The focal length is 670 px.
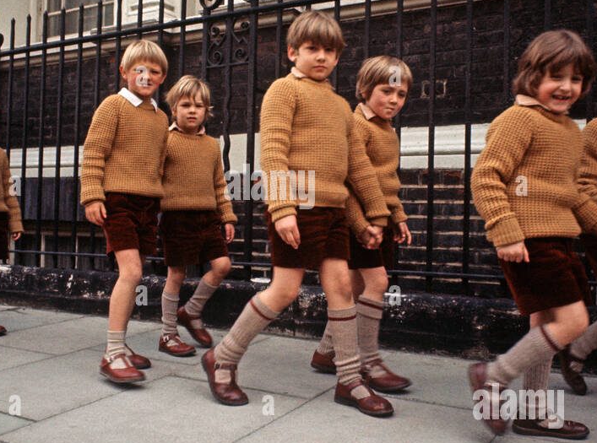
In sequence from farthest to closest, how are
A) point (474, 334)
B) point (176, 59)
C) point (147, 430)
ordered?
point (176, 59), point (474, 334), point (147, 430)

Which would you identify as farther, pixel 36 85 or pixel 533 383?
pixel 36 85

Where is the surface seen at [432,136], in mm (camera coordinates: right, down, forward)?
(779, -496, 3929)

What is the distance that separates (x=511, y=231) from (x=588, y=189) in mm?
537

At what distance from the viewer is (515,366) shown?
99.9 inches

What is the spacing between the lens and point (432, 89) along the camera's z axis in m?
3.87

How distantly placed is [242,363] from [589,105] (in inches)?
92.7

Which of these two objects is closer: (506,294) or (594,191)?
(594,191)

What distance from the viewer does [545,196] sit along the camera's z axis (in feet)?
8.33

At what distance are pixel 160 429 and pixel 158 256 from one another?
137 inches

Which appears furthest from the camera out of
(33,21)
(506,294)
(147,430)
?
(33,21)

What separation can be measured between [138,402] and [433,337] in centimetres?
182

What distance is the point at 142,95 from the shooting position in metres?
3.57

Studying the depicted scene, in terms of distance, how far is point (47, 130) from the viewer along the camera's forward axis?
25.4 feet

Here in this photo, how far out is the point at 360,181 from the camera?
3.07 metres

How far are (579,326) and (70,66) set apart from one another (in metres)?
6.66

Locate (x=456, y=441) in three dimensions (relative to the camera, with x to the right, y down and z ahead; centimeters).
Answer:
(59, 82, 251)

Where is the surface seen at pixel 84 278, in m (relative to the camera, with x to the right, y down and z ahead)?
(-1.71, 0.45, 5.25)

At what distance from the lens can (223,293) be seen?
459 centimetres

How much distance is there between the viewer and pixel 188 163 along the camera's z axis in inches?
153

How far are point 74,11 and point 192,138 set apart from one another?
5.76 metres

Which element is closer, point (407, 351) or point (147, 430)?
point (147, 430)

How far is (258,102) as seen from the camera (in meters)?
6.68
